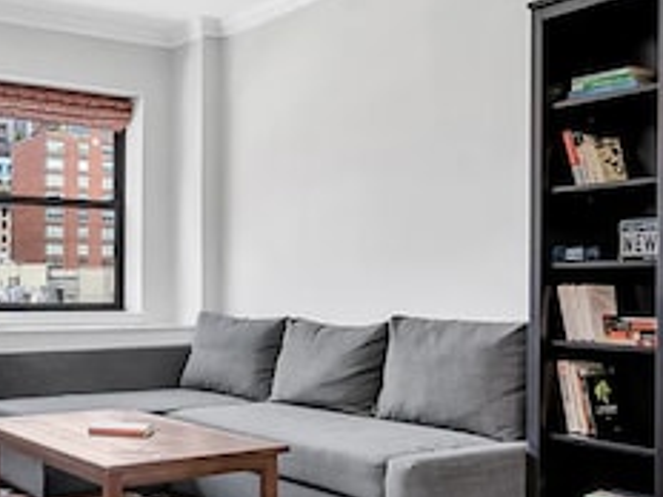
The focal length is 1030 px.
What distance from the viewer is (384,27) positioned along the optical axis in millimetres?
4574

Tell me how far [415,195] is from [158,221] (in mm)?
1879

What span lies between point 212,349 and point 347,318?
2.18 feet

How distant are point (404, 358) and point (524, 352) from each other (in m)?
0.54

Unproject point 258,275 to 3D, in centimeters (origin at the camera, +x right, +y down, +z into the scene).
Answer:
(-39, 14, 540)

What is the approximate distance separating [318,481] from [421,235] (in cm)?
127

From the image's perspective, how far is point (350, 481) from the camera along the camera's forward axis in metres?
3.37

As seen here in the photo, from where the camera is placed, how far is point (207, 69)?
562 cm

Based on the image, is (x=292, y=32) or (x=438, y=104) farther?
(x=292, y=32)

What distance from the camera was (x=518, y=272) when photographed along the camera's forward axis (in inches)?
155

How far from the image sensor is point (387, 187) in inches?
179

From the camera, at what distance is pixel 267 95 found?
5324mm

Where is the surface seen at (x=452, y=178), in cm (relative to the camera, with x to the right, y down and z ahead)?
(47, -28, 421)

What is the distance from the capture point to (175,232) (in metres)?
5.79

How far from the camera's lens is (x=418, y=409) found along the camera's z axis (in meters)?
3.86

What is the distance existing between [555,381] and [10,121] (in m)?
3.24

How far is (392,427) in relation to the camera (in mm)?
3818

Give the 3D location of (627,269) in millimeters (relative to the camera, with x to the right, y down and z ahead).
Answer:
(877, 60, 3288)

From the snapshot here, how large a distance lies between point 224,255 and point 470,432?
2.36 meters

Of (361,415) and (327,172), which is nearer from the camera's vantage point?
(361,415)
